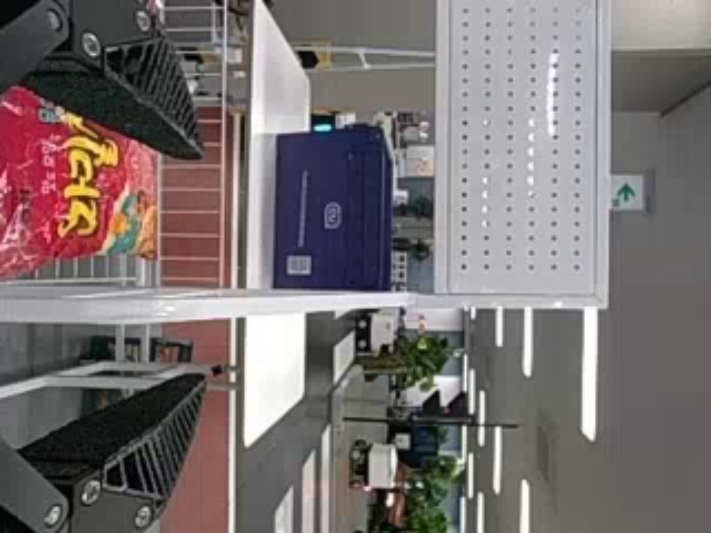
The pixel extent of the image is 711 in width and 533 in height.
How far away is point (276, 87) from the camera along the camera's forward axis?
1.488m

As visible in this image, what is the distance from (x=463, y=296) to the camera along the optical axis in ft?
1.744

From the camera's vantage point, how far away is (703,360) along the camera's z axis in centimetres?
233.5

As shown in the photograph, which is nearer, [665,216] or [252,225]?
[252,225]

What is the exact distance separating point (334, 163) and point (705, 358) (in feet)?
7.185

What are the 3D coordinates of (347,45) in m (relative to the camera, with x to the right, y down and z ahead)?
(-0.034, -1.040, 2.265)

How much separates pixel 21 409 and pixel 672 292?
10.118 feet

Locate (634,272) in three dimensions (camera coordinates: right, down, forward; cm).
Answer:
(189.8, 3.8, 314.5)

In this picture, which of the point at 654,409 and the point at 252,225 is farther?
the point at 654,409

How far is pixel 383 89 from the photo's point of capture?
2.634m

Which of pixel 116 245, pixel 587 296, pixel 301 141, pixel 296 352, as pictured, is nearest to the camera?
pixel 116 245

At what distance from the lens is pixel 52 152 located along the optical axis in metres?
0.358

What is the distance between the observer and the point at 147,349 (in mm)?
1795

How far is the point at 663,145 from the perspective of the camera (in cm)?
279.4

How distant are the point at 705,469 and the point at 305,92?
2.600 meters

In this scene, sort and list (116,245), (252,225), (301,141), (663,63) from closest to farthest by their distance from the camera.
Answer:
(116,245), (252,225), (301,141), (663,63)

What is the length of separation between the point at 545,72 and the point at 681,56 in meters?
2.140

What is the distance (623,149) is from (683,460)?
1.867 m

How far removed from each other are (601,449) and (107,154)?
4162mm

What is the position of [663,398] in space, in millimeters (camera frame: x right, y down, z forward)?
(1834, 789, 2737)

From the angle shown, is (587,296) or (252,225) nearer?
(587,296)

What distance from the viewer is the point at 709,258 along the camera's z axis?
90.31 inches

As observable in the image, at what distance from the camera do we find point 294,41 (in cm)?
231.0
